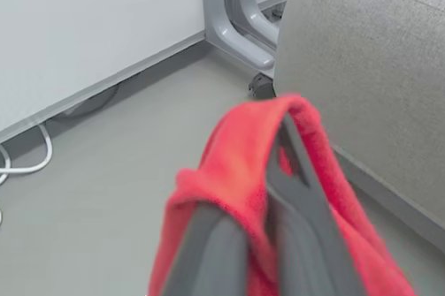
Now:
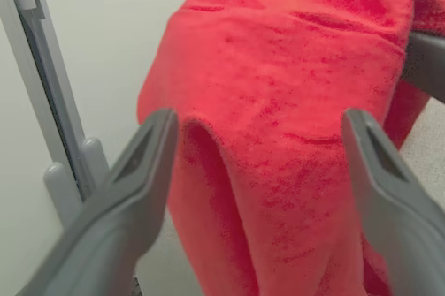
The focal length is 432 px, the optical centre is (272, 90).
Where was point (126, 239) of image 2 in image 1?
on the gripper
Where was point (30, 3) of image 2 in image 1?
out of view
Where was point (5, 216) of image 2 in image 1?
out of view
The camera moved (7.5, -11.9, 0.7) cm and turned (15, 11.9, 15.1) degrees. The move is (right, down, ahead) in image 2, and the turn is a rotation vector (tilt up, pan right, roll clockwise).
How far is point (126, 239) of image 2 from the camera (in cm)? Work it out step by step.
In image 1: it moves with the camera, so can't triangulate
Depth: about 7.7 cm
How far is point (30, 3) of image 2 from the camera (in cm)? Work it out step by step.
In image 1: out of view, so can't triangulate
Depth: about 62.8 cm
